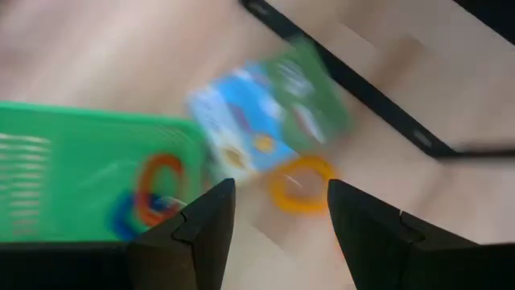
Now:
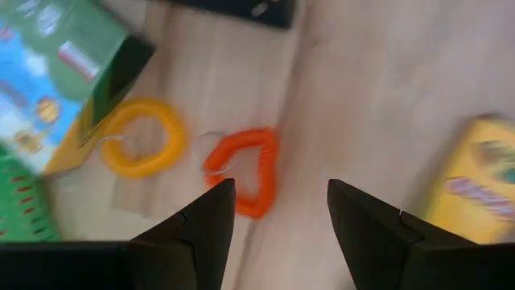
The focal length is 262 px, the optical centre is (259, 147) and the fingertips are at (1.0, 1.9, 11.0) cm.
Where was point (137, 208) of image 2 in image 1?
[272, 234]
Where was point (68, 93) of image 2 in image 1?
[286, 139]
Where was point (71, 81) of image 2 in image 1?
[293, 132]
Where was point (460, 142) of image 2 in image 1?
out of view
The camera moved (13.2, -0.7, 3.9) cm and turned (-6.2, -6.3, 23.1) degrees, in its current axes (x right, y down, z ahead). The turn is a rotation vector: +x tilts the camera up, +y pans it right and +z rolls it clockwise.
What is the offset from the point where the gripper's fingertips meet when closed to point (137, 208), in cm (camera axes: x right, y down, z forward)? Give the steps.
In image 1: (272, 234)
Lens distortion: small
Without the rotation = (272, 234) rotated by (6.2, 6.3, -23.1) degrees = (327, 188)
Shift in x = 327 - 137 = 190 px
Pixels from centre = 327 - 259 = 68 px
Depth = (focal length * move right - pixels from centre * move ahead) / shift = (262 * 13.2 - 68 * 3.9) / 190 = (3458.4 - 265.2) / 190 = 3193.2 / 190 = 16.8 cm
Right of the camera = (x - centre x) * depth / focal length = (137 - 259) * 16.8 / 262 = -7.8 cm
Down from the camera = (y - centre y) * depth / focal length = (208 - 147) * 16.8 / 262 = 3.9 cm
Offset = (right, down, depth) - fingertips = (-7.8, 3.9, 16.8) - (1.0, 1.9, 11.0) = (-8.8, 2.0, 5.8) cm
Between the fingers? no
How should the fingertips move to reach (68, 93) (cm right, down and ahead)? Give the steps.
In image 1: (286, 139)
Lens distortion: small
Without the rotation = (286, 139) rotated by (6.2, 6.3, -23.1) degrees = (304, 95)
Shift in x = 304 - 68 = 236 px
Pixels from centre = 304 - 259 = 45 px
Depth = (focal length * move right - pixels from centre * move ahead) / shift = (262 * 13.2 - 45 * 3.9) / 236 = (3458.4 - 175.5) / 236 = 3282.9 / 236 = 13.9 cm
Right of the camera ~ -10.3 cm
Down from the camera ~ -2.9 cm
Offset = (right, down, depth) - fingertips = (-10.3, -2.9, 13.9) - (1.0, 1.9, 11.0) = (-11.3, -4.8, 2.9) cm
Between the fingers? no
